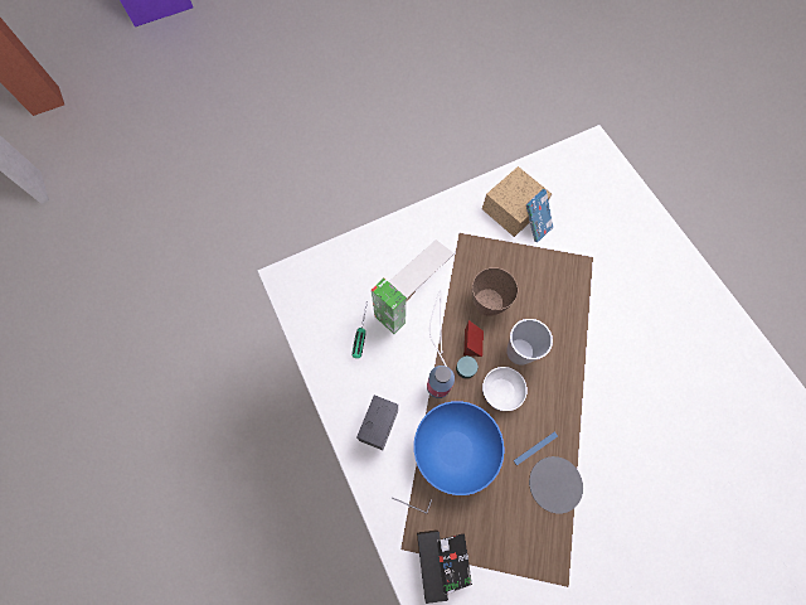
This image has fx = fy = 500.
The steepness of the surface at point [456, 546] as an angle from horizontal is 47 degrees.
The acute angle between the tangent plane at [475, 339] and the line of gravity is 33 degrees.
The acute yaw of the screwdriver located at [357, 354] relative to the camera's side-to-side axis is 81 degrees.
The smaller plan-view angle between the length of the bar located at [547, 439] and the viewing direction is 56 degrees.
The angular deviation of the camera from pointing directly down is 21 degrees.
